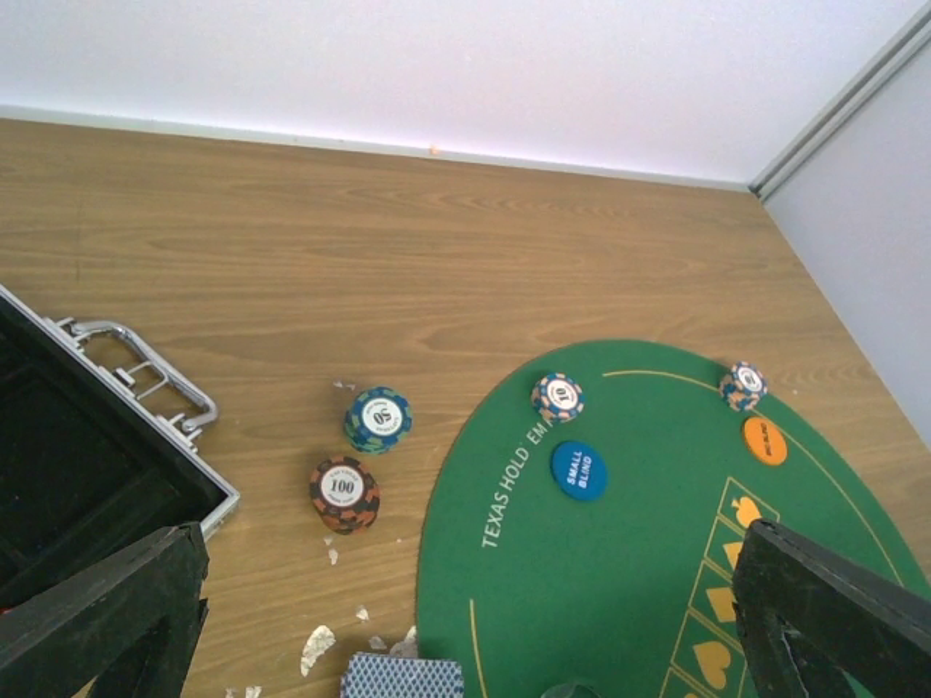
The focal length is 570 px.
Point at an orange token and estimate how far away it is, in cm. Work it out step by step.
Position in the image: (762, 438)
Edge pixels: (744, 420), (784, 460)
Span in pixels = √((784 − 744)² + (460 − 420)²) = 57 px
Physical span ≈ 5.2 cm
Distance = focal length × physical span ÷ span in pixels = 570 × 5.2 ÷ 57 = 52.0 cm
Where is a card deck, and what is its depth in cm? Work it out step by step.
Position in the image: (403, 676)
Edge pixels: (344, 675), (461, 675)
Span in pixels = 461 − 344 = 117 px
Physical span ≈ 6.6 cm
Distance = focal length × physical span ÷ span in pixels = 570 × 6.6 ÷ 117 = 32.2 cm
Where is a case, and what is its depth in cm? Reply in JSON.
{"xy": [88, 466], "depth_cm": 32.4}
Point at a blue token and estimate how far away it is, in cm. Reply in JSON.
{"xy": [579, 470], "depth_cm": 44.9}
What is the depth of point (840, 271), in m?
0.761
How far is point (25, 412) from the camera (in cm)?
32.5
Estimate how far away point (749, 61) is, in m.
0.650
